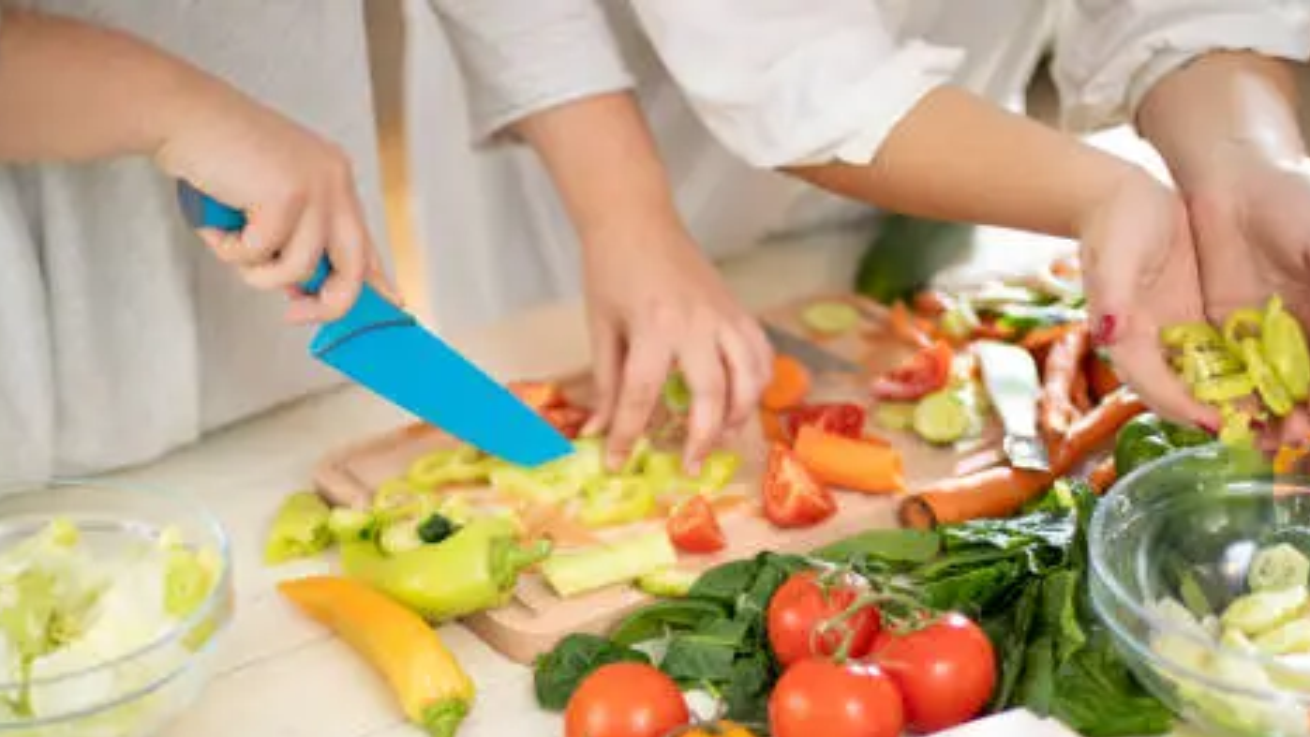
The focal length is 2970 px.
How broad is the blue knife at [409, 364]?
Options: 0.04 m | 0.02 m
0.04 m
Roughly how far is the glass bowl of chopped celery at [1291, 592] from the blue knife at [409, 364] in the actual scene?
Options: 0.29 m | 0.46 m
0.46 m
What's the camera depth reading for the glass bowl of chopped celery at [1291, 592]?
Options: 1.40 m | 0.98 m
1.40 m
